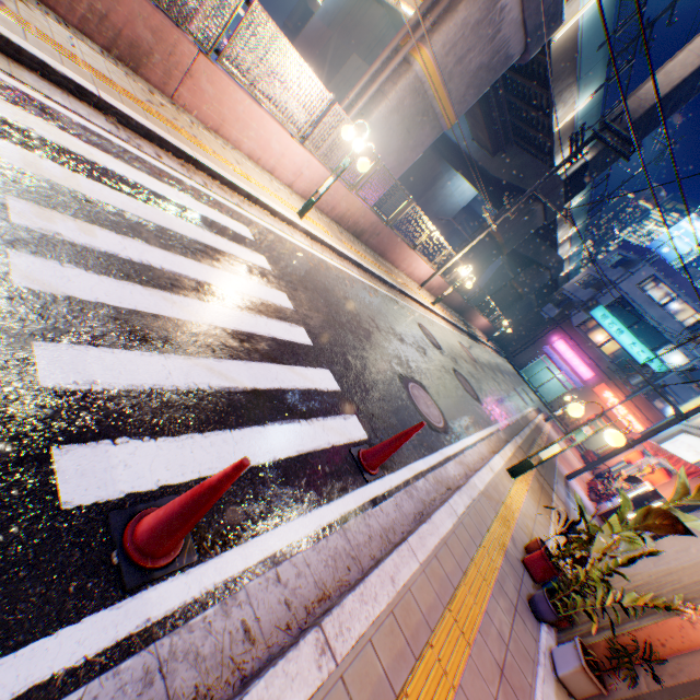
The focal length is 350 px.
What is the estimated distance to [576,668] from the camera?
11.5ft

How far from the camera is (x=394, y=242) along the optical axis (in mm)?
13734

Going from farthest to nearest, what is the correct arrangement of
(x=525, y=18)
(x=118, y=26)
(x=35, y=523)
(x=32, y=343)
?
1. (x=525, y=18)
2. (x=118, y=26)
3. (x=32, y=343)
4. (x=35, y=523)

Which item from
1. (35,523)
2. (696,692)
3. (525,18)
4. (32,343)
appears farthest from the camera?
(525,18)

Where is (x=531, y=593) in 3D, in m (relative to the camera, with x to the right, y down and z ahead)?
(2.32, 3.12, 4.48)

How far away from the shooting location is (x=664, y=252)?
108 feet

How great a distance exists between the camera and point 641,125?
19.4 meters

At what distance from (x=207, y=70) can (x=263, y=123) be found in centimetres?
144

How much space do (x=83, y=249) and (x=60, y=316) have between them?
846mm

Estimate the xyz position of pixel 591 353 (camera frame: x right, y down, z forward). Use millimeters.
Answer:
(23342, 371, 33875)

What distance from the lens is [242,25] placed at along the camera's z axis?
20.2 ft

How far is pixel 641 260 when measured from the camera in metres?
32.3

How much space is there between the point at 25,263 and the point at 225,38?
65.2 ft

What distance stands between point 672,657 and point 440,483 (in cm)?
269

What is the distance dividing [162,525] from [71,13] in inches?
291

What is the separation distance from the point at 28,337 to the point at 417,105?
12653mm

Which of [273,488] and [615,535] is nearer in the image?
[273,488]

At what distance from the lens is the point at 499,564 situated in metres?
4.32

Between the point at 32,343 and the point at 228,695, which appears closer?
the point at 228,695

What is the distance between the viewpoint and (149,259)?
3.45m

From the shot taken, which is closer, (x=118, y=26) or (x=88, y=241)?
(x=88, y=241)

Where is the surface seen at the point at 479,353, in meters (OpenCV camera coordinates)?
(7.72, 0.23, 20.84)

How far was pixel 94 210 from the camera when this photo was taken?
10.9 ft
